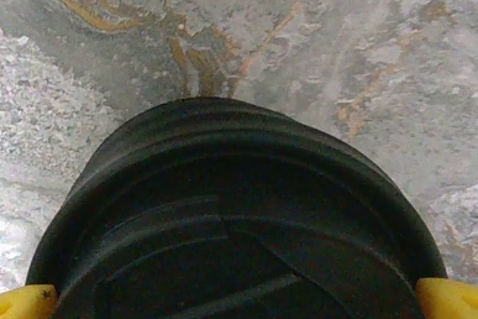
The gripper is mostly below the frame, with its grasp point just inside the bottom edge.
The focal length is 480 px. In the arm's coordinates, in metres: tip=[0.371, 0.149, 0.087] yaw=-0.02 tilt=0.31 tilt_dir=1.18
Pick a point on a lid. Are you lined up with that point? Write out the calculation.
Lid: at (235, 271)
Going straight down, the gripper lands at: (235, 307)
Offset right in the image ≈ -0.001 m
Offset up in the image ≈ 0.014 m
Image right, in the arm's axes = (cos(yaw), sin(yaw)) = (cos(-0.02), sin(-0.02)) = (1.000, -0.020)
Image up, in the arm's axes = (-sin(yaw), cos(yaw)) = (0.020, 1.000)
Move = offset right × image right + offset up × image up = -0.001 × (1.000, -0.020) + 0.014 × (0.020, 1.000) = (-0.001, 0.014) m
Goal = tip + move = (0.371, 0.149) + (-0.001, 0.014) = (0.370, 0.163) m
Distance to move = √((-0.001)² + 0.014²) = 0.014 m
Lined up (within 0.02 m)? 0.014 < 0.02, so yes
